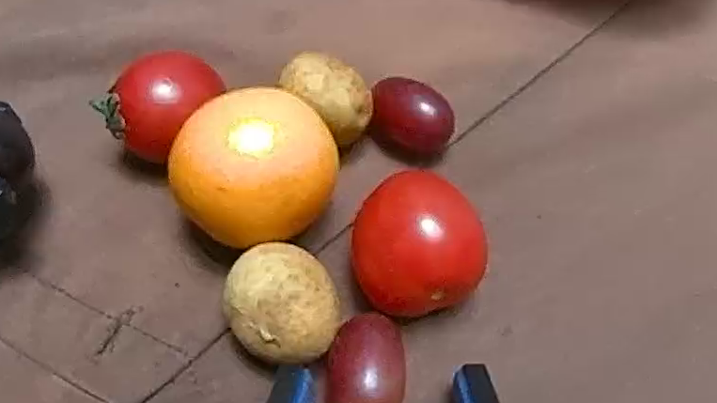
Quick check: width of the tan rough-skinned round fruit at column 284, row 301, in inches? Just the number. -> 1.1
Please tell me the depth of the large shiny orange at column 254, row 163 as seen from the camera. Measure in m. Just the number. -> 0.119
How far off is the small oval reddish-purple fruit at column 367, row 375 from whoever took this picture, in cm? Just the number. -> 11.9
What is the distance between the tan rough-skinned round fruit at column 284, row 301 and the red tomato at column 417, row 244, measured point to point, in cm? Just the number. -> 3.0
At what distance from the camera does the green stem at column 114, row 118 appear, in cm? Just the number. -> 13.5
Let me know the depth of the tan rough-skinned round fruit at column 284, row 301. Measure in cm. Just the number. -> 11.8
